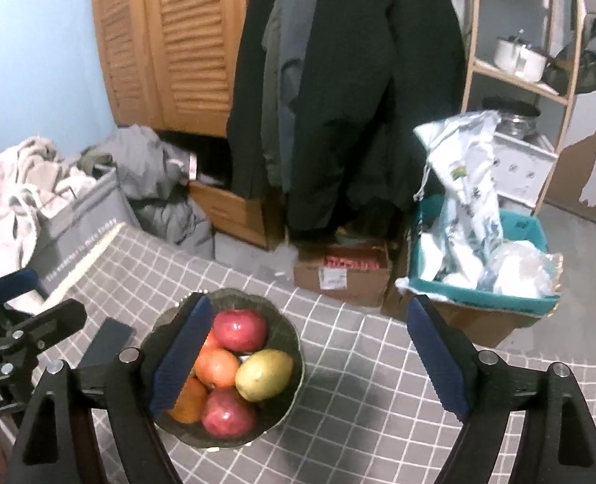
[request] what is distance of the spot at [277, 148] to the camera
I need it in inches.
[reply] The depth is 23.3 in.
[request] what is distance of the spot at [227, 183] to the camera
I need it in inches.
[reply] The depth is 42.0 in.
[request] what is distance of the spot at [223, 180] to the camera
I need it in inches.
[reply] The depth is 42.2 in.
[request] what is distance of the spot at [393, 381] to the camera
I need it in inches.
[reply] The depth is 13.7 in.
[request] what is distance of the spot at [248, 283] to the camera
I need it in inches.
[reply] The depth is 18.6 in.
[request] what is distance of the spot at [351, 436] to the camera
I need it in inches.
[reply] The depth is 11.6 in.
